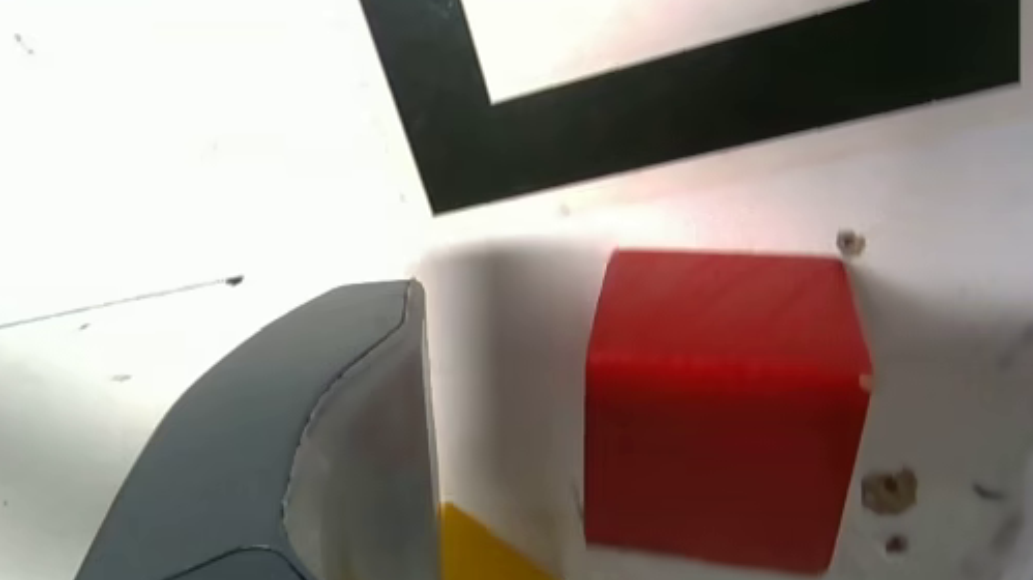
Tell me how wide the matte red cube is. No need to be exact.
Answer:
4 centimeters.
What's the distance to the matte red cube from the camera position? No need to be exact.
Answer:
12 centimeters.
